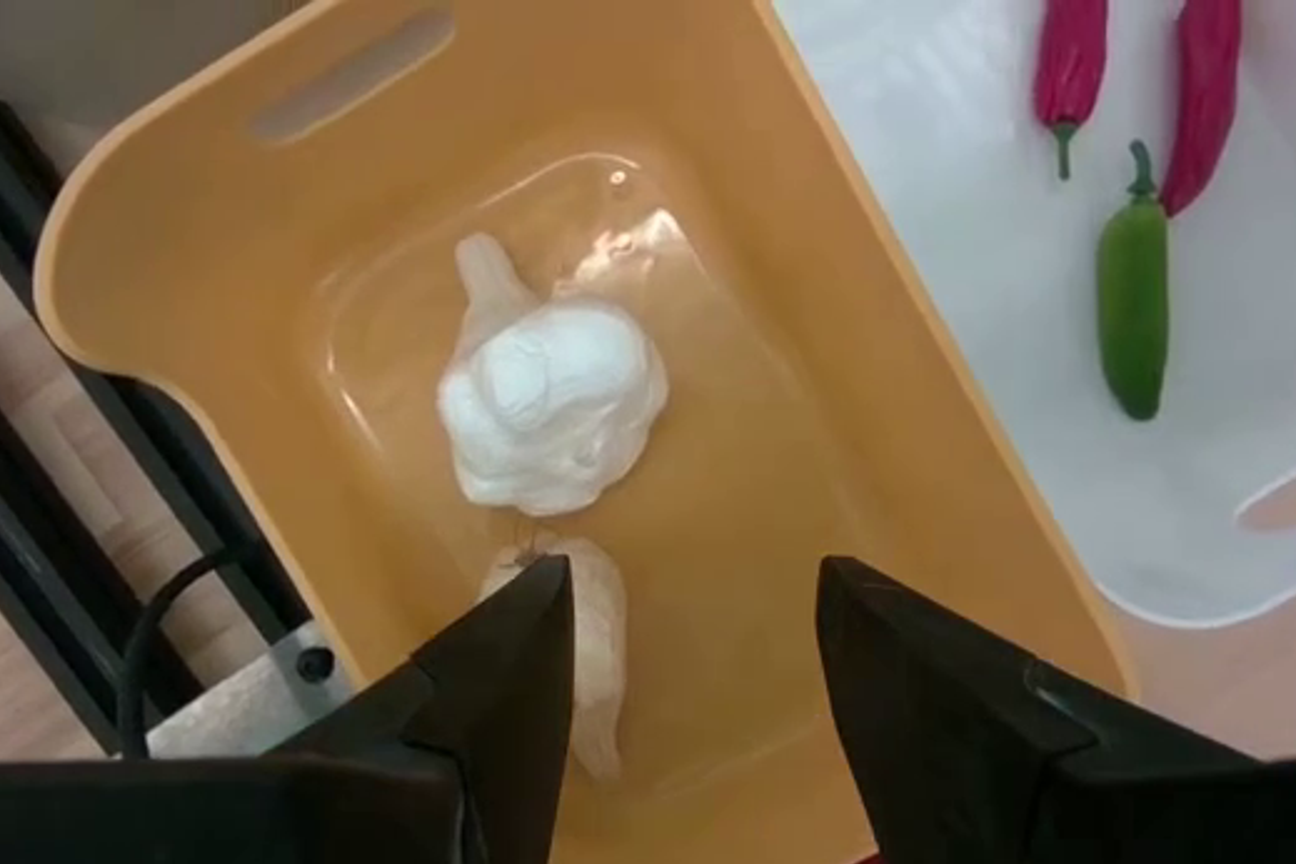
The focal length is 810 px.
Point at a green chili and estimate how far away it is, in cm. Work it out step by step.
Pixel: (1132, 290)
Edge pixels: (1133, 143), (1133, 418)
Apparent size = 418 - 143 = 275 px
Physical size ≈ 7.3 cm
Depth = focal length × physical size / apparent size = 810 × 7.3 / 275 = 21.5 cm
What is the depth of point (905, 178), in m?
0.218
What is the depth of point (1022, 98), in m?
0.216
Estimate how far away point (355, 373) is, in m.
0.224
